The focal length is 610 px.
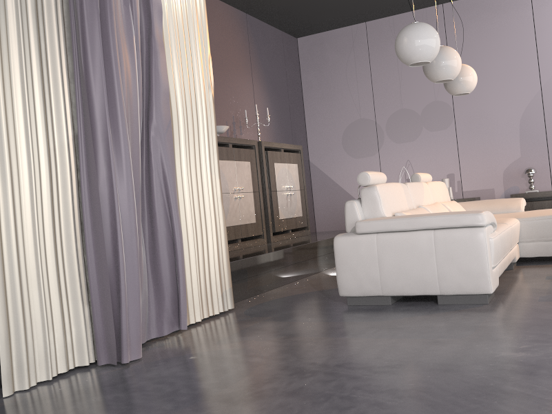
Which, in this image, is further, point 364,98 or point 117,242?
point 364,98

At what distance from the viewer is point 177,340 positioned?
3.31m

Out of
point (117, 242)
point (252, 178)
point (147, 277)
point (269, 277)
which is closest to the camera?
point (117, 242)

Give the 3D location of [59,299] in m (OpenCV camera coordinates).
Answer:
(-0.99, 0.42, 2.76)

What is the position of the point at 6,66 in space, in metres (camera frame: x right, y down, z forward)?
(-1.17, -0.61, 2.60)

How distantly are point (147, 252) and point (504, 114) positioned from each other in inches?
217

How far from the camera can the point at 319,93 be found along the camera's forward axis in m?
8.43

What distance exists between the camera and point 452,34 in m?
7.63

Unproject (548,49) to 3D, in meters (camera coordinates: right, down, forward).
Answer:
(3.16, -1.84, 7.17)

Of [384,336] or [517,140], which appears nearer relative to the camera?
[384,336]

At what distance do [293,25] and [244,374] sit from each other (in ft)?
20.4

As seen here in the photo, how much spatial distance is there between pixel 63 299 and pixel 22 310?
26 cm

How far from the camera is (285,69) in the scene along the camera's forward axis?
26.6 feet

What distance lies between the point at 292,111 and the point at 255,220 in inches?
101

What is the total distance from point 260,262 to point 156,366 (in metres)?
2.15

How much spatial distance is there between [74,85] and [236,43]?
165 inches

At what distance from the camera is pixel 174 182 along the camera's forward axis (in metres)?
3.36

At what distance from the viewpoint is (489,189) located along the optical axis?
7520mm

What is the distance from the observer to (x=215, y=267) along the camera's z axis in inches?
157

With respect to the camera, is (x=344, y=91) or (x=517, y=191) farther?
(x=344, y=91)

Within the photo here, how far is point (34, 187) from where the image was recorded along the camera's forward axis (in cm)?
265

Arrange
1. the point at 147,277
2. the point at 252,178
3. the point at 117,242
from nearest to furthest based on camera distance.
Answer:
the point at 117,242 → the point at 147,277 → the point at 252,178

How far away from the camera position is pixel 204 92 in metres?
4.03
